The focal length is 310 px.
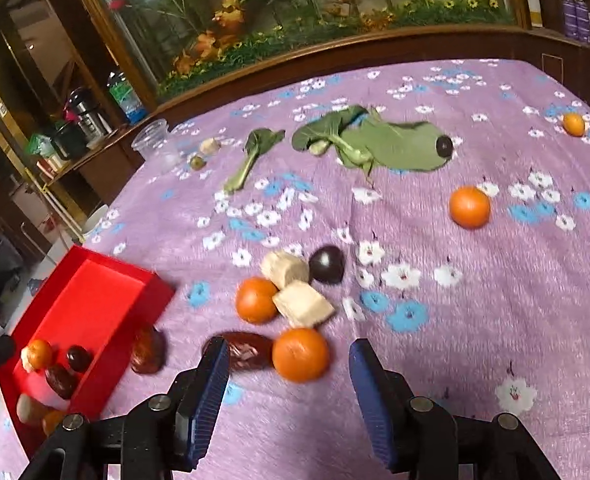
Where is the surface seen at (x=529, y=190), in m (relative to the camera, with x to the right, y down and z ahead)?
(0.216, -0.051, 0.217)

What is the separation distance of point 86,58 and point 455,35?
1757 mm

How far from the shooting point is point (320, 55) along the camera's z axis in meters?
1.082

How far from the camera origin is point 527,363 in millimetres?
130

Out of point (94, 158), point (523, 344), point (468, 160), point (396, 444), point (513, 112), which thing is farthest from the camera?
point (94, 158)

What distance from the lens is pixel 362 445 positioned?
0.136 m

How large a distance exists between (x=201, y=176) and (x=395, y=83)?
36.8cm

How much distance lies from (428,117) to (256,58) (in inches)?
42.84

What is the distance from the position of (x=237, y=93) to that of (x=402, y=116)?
3.535 ft

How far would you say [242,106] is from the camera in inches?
24.85

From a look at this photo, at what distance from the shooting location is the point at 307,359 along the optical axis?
16.2 centimetres

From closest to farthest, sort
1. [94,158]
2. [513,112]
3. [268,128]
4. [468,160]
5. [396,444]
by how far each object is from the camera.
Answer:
1. [396,444]
2. [468,160]
3. [513,112]
4. [268,128]
5. [94,158]

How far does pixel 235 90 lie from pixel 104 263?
1141 mm

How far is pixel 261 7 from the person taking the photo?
100.9cm

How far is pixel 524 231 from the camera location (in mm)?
191

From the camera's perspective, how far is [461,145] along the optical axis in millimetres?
293

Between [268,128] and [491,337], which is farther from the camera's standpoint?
[268,128]

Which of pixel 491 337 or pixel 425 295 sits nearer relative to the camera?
pixel 491 337

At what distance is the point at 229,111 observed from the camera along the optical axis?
2.106ft

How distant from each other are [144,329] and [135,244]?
18.6cm

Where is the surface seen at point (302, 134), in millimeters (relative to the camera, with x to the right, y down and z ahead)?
(11, -146, 401)

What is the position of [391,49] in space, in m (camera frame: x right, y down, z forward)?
(0.387, -0.776, 1.011)

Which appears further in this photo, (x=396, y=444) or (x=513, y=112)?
(x=513, y=112)
